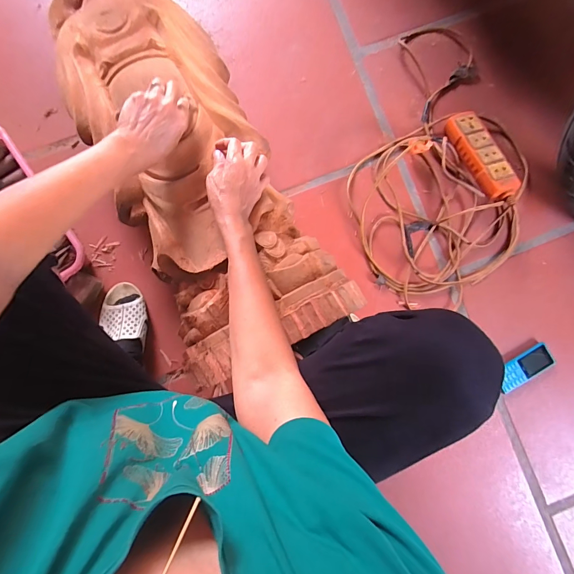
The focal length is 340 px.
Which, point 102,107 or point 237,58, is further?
point 237,58

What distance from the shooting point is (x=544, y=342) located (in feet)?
2.321

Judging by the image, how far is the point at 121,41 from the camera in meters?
0.537

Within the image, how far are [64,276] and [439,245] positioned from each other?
0.719m

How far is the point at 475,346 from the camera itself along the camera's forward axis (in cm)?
29.6

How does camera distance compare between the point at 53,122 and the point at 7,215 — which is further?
the point at 53,122

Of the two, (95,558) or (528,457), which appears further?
(528,457)

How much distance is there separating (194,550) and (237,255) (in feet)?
0.999

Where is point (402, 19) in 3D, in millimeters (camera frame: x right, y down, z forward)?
(256, -594, 760)

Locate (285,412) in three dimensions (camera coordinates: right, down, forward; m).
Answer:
(-0.002, 0.117, 0.316)

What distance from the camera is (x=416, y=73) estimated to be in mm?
731

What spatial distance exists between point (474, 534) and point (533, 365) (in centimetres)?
36.5

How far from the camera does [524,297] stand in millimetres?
703

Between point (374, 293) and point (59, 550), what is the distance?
620 millimetres

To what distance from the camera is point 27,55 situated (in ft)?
2.283

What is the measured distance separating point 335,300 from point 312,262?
0.075 meters

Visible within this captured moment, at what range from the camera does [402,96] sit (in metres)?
0.741

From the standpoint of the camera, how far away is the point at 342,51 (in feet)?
2.363

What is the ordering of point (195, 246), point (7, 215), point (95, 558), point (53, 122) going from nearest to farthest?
point (95, 558) → point (7, 215) → point (195, 246) → point (53, 122)

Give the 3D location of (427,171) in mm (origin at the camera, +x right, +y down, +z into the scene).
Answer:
(295, -244, 722)

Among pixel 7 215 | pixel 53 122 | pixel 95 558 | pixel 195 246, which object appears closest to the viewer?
pixel 95 558

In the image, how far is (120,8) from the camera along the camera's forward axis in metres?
0.541

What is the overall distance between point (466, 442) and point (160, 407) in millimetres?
641
